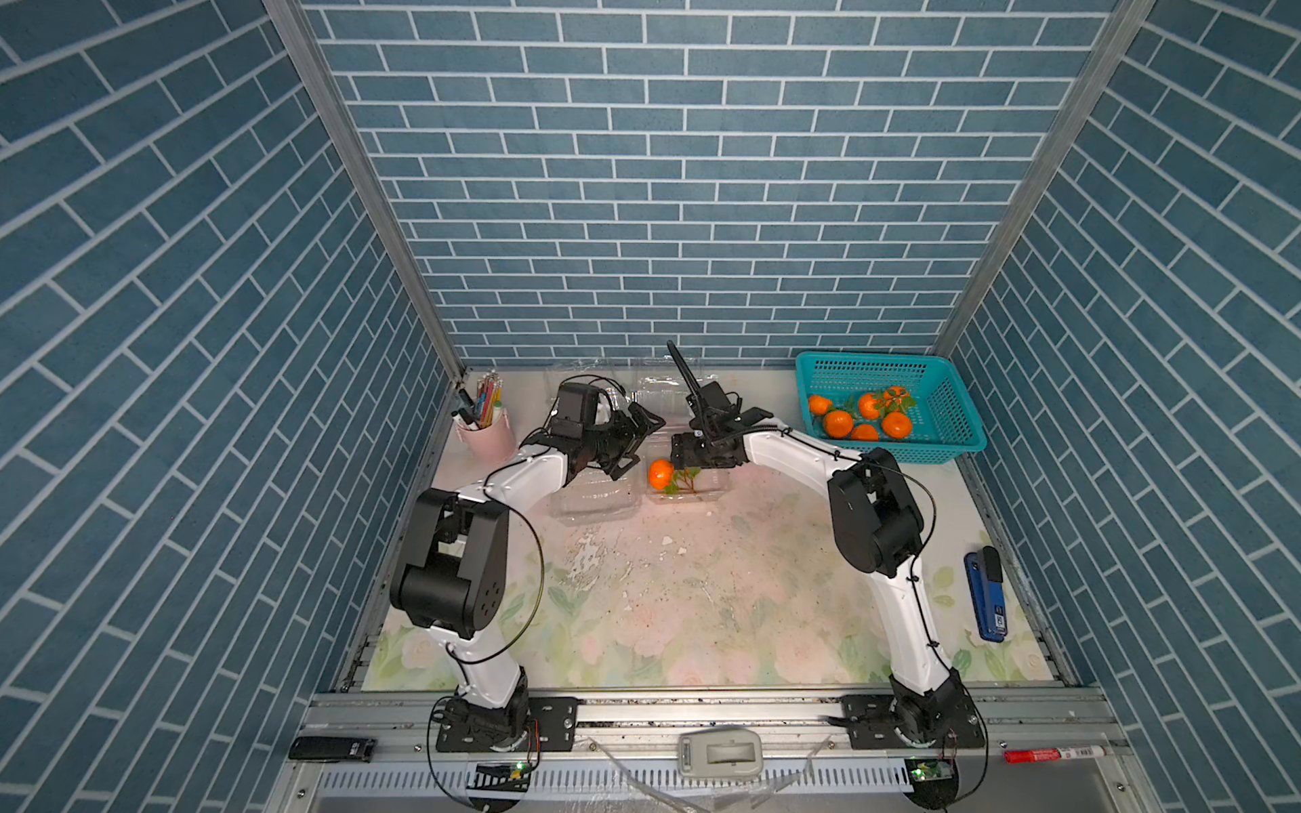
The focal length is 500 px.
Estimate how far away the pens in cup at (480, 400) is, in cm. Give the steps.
Physical size ≈ 13.1 cm
Edges: (465, 428), (494, 371)
Apparent size = sqrt((494 - 465)^2 + (428 - 371)^2) = 64 px
Distance = focal length * physical size / apparent size = 500 * 13.1 / 64 = 102.3 cm
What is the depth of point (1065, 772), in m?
0.722
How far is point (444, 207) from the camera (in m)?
0.954
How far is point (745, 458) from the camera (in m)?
0.761
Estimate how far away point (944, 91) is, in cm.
80.4
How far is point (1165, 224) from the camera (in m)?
0.678
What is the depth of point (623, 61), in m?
0.766
